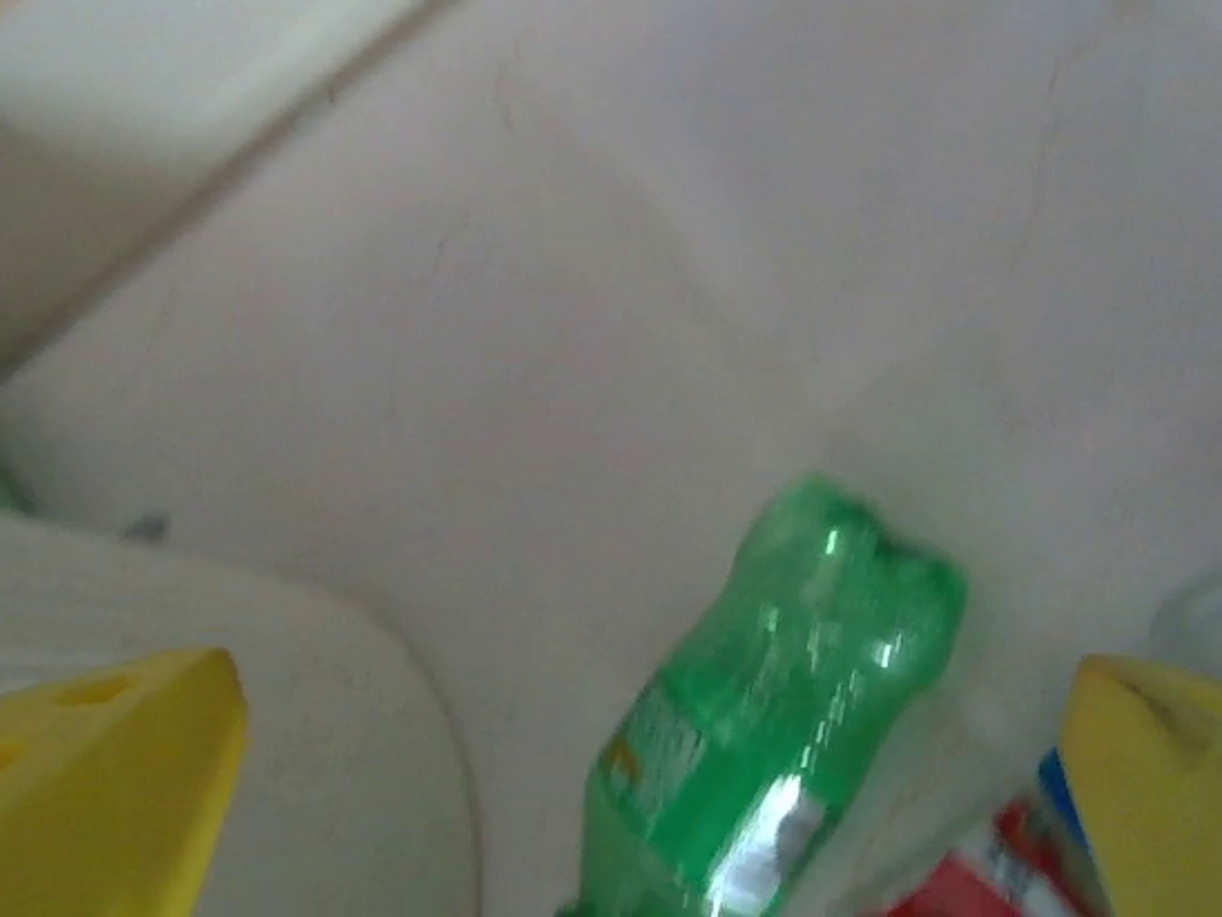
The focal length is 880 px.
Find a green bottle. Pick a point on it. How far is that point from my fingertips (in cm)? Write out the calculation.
Where the fingertips would meet: at (655, 695), depth: about 9.4 cm
Green bottle: at (743, 750), depth: about 21.1 cm
Ahead = object depth - fingertip depth = 21.1 - 9.4 = 11.7 cm
Right of the fingertips: about 2.3 cm
Down from the fingertips: about 5.6 cm
Distance = sqrt(ahead^2 + right^2 + down^2) = sqrt(11.7^2 + 2.3^2 + 5.6^2) = 13.2 cm
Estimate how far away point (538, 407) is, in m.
0.340
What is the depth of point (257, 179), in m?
0.464
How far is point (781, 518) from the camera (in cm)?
23.8
